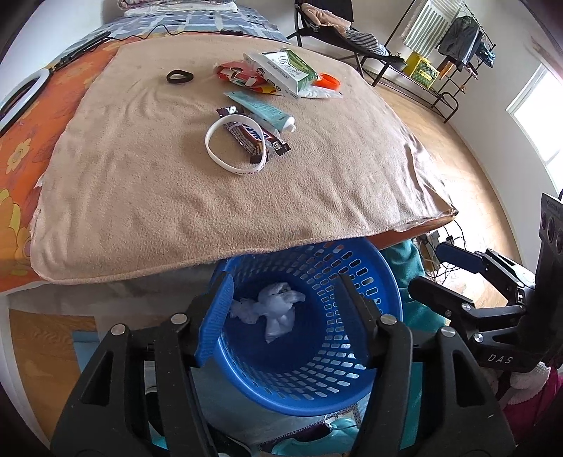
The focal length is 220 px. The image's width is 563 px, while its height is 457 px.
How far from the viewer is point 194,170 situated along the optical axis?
18.7 centimetres

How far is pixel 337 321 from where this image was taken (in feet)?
1.22

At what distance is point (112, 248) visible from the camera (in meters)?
0.13

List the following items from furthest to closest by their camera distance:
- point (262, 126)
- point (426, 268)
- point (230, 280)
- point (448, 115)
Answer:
1. point (448, 115)
2. point (426, 268)
3. point (262, 126)
4. point (230, 280)

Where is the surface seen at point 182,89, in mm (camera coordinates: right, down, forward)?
(-138, -183, 235)

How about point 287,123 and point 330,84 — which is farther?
point 330,84

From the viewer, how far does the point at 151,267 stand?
14.3 cm

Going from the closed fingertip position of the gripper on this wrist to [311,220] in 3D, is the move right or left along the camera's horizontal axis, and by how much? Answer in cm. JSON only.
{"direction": "right", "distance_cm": 2.7}

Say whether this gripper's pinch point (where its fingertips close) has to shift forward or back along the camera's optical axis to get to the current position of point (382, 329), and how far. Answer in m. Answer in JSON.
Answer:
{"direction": "back", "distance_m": 0.062}

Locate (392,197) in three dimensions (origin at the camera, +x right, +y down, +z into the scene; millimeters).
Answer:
(152, -34, 270)

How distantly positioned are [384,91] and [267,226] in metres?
1.98

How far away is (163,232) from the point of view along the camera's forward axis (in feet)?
0.50

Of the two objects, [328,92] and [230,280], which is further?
[328,92]

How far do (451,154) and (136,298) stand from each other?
2.28 metres

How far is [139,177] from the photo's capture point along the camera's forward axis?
16.4 centimetres

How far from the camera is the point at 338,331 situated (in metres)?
0.36

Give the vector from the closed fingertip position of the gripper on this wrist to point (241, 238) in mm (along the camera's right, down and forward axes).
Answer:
(-32, -22, 41)

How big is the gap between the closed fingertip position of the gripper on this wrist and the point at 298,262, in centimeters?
26.0

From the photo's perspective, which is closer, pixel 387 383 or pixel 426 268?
pixel 387 383

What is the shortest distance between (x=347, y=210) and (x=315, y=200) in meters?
0.04

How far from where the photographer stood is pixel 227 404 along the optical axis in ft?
1.04

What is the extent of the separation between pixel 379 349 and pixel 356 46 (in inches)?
49.84

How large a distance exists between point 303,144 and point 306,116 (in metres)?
0.07

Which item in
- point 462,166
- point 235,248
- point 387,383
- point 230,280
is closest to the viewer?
point 387,383

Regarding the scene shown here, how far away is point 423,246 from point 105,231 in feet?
2.93

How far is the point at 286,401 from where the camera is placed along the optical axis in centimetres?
17.5

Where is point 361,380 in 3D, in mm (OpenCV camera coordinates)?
(99, 199, 205)
